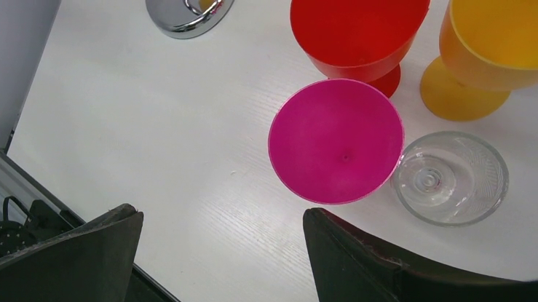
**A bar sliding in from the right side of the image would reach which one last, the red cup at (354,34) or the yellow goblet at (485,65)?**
the red cup

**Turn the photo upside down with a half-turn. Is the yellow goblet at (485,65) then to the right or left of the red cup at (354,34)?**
left

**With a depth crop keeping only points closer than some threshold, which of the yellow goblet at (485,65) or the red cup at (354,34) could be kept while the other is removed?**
the yellow goblet

